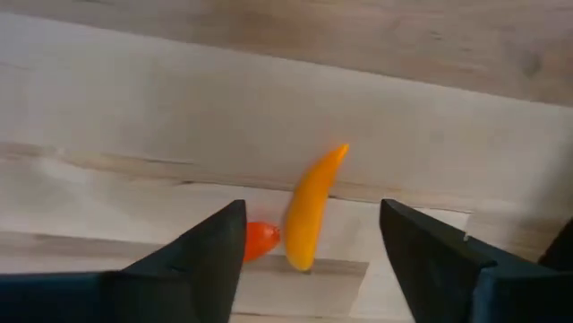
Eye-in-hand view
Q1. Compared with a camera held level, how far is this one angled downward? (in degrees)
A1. 61 degrees

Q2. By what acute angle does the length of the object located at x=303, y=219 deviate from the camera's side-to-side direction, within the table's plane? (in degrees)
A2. 74 degrees

